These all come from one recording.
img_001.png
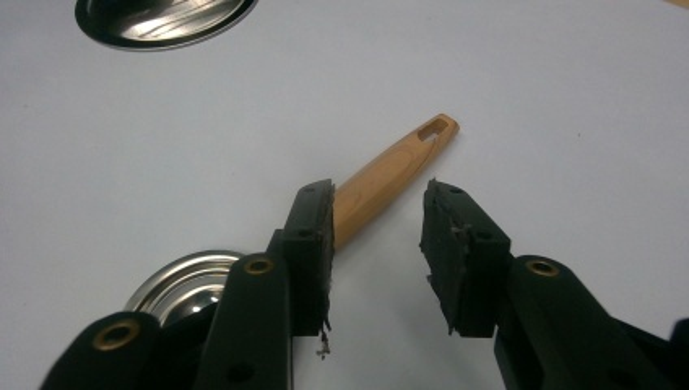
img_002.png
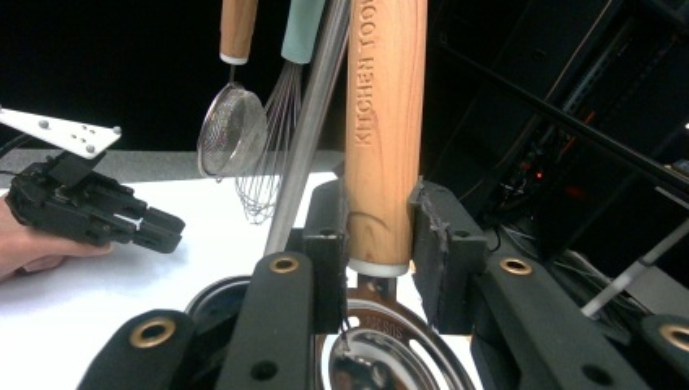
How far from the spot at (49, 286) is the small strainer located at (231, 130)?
11 in.
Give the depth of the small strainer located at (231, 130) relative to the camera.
9 in.
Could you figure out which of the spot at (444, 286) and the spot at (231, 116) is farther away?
The spot at (231, 116).
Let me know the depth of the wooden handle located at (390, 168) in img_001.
7 in.
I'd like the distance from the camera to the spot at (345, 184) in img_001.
7 in.
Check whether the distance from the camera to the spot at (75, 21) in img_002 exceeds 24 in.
Yes.
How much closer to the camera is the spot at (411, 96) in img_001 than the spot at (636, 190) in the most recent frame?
54 in.
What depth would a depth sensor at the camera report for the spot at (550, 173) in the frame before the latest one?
8 in.
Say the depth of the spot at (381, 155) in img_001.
7 in.
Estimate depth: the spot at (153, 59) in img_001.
10 in.
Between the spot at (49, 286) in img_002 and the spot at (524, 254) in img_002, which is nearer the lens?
The spot at (49, 286) in img_002.
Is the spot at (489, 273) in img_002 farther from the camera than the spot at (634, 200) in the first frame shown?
No.
